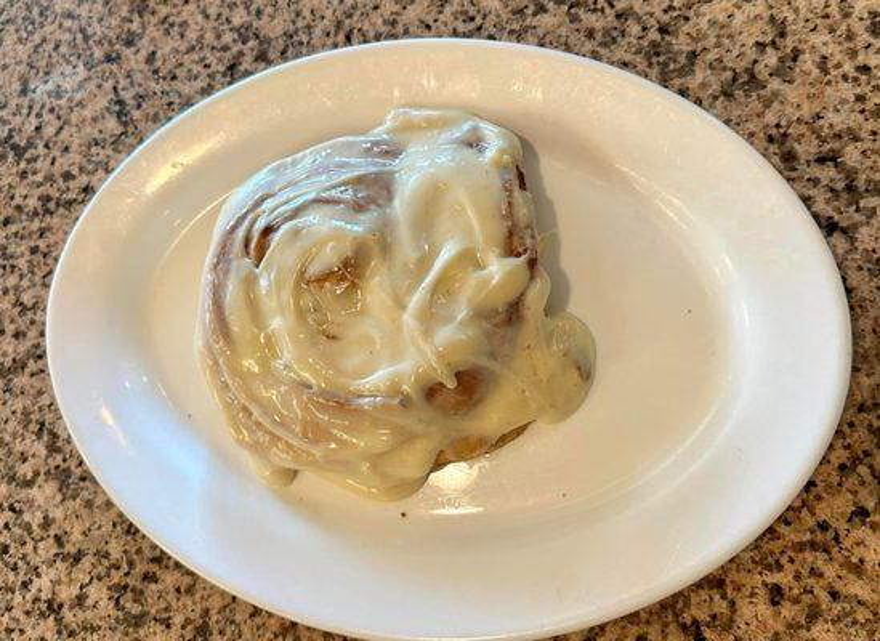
Give me the range from the camera to the pastry swirl at [387, 305].
1. 606 millimeters 2. 404 millimeters
Answer: 2.
Depth comparison between the spot at [87, 149] and the spot at [723, 289]: which is farther?
1. the spot at [723, 289] 2. the spot at [87, 149]
Answer: 2.
From this vantage point, how far off is the spot at [877, 234]?
1. 426 millimeters 2. 818 millimeters
Answer: 1.
The spot at [114, 284] — depth?
1. 776 millimeters 2. 267 millimeters 3. 455 millimeters 4. 156 millimeters
Answer: 3.
